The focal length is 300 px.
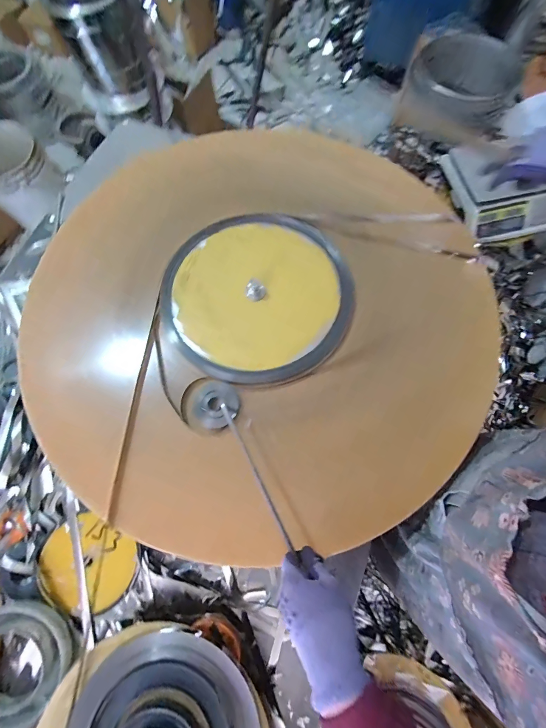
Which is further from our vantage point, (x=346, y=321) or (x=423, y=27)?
(x=423, y=27)

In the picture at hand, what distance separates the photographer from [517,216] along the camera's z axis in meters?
0.926

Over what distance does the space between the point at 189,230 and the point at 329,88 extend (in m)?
1.917

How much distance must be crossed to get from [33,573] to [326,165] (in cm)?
91.2

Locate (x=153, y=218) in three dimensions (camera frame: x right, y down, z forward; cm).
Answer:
(-25.6, -31.4, 63.7)

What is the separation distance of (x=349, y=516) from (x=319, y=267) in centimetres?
42.0

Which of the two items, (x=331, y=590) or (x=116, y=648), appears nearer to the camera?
(x=331, y=590)

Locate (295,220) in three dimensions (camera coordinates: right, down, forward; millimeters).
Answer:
(42, -272, 562)

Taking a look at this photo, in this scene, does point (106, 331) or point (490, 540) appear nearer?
point (490, 540)

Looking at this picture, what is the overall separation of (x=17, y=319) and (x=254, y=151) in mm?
606

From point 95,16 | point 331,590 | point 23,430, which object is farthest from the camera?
point 95,16

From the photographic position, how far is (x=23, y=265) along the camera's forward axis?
2.078ft

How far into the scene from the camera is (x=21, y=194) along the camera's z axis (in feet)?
3.954

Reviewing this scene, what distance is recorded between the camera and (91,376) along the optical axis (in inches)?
24.80

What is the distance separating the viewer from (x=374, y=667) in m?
0.643

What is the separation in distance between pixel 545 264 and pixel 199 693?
1.651 m

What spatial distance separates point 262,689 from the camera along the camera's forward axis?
403mm

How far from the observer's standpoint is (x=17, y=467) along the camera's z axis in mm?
488

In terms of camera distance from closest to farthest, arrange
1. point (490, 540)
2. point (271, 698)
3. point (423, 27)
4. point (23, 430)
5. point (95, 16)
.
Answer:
1. point (490, 540)
2. point (271, 698)
3. point (23, 430)
4. point (95, 16)
5. point (423, 27)

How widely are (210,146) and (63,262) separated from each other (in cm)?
38.5

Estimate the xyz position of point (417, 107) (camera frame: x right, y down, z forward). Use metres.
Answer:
(0.529, -0.936, 1.078)

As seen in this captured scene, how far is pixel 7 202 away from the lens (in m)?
1.224

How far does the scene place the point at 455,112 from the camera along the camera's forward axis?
1.018m
